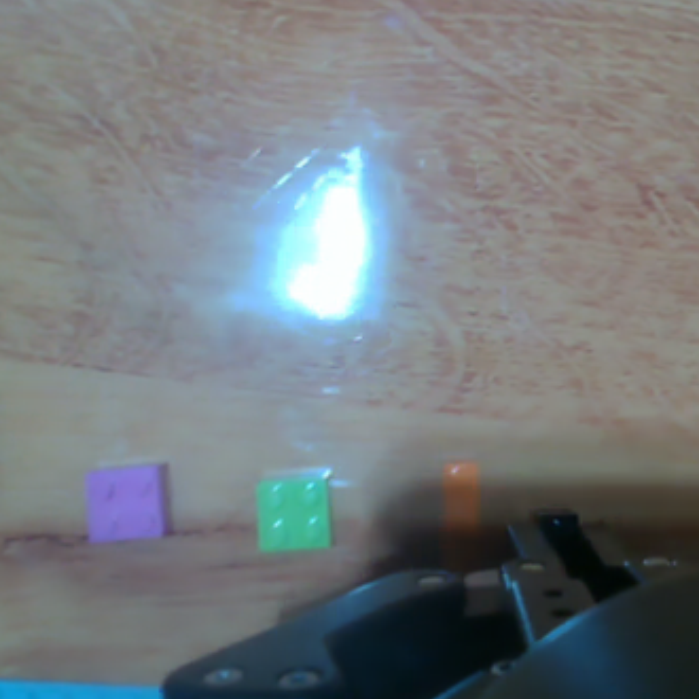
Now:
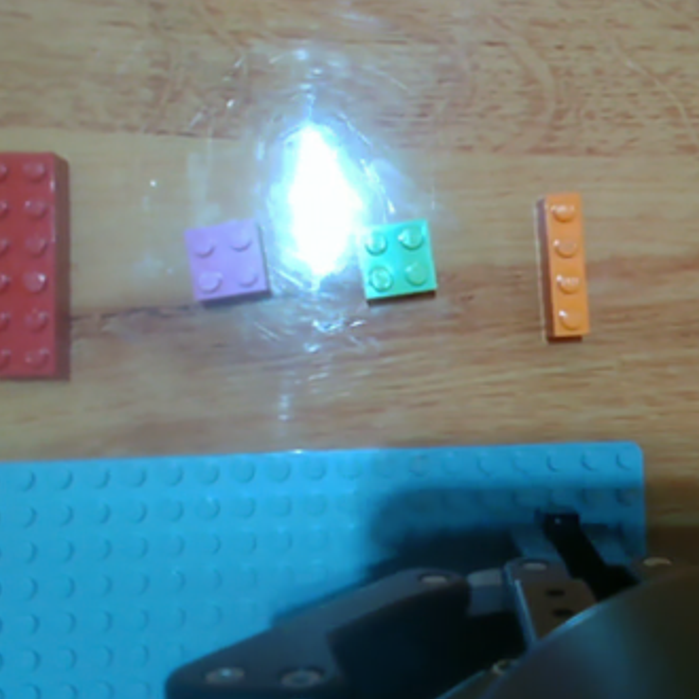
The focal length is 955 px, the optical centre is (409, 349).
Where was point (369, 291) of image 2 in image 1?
[264, 544]
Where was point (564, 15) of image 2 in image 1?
[480, 283]
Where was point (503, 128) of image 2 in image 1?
[411, 386]
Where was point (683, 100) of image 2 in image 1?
[588, 373]
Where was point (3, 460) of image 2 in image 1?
out of view
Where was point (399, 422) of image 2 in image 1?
hidden
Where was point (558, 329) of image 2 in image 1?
hidden
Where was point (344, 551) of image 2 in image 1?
out of view
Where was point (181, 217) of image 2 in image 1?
[90, 449]
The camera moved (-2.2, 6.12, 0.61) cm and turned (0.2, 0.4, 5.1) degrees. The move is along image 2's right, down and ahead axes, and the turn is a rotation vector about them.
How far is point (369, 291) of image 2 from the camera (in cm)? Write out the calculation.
Same point in image 1: (264, 544)
Lens distortion: small
With the camera's turn undone = (264, 544) rotated by (-0.2, -0.4, -5.1) degrees = (275, 560)
Shift in y = 560 - 291 = 269 px
Pixels from centre = 560 - 349 = 211 px
Depth = (focal length * move down - pixels from centre * move ahead) / shift = (955 * 6.12 - 211 * 0.61) / 269 = (5844.6 - 128.71) / 269 = 5715.89 / 269 = 21.2 cm
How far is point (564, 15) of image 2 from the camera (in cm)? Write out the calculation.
Same point in image 1: (480, 283)
Lens distortion: small
With the camera's turn undone = (480, 283) rotated by (-0.2, -0.4, -5.1) degrees = (467, 281)
Shift in y = 281 - 15 = 266 px
Pixels from centre = 281 - 349 = -68 px
Depth = (focal length * move down - pixels from centre * move ahead) / shift = (955 * 6.12 - (-68) * 0.61) / 266 = (5844.6 - (-41.48)) / 266 = 5886.08 / 266 = 22.1 cm
